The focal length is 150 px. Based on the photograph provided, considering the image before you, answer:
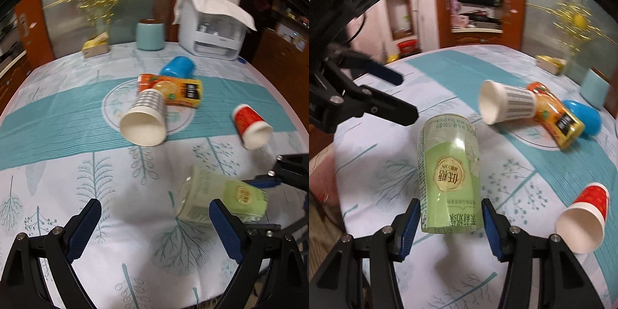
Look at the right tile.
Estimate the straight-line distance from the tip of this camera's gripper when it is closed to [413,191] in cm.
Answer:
6.6

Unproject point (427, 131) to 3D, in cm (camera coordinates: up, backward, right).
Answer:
(2.1, -12.4, -3.1)

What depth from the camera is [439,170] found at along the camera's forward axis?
0.328 feet

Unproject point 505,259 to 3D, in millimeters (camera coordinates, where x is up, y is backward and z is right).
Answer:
(-55, -60, 24)

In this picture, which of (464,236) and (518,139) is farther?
(518,139)

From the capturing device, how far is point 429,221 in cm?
8.3

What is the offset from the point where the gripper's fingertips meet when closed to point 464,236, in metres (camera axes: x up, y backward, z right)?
(-0.045, -0.015, 0.013)

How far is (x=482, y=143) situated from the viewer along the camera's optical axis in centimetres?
21.7

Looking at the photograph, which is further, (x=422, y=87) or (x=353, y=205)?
(x=422, y=87)

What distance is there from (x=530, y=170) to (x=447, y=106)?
185 millimetres

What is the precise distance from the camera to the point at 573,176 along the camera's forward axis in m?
0.189

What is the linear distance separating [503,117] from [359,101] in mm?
188

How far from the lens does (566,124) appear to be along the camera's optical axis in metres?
0.186

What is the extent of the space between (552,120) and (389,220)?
0.283m

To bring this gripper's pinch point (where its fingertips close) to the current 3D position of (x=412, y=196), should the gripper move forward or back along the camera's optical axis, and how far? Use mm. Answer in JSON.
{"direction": "forward", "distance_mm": 38}

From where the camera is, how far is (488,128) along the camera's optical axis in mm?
236

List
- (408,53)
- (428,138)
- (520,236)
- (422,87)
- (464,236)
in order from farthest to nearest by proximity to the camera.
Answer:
(408,53)
(422,87)
(464,236)
(428,138)
(520,236)

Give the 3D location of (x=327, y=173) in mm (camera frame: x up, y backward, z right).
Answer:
(-29, -173, -243)

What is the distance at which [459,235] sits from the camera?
142 millimetres

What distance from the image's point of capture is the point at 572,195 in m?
0.171

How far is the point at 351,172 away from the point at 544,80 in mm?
576

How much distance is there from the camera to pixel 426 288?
0.103m

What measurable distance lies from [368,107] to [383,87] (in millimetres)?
339

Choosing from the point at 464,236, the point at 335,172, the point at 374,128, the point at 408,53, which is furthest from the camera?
the point at 408,53

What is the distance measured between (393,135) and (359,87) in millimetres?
165

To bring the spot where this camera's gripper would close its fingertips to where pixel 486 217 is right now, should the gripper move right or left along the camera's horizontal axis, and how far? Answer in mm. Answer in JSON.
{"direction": "right", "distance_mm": 27}

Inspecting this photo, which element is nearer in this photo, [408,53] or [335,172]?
[335,172]
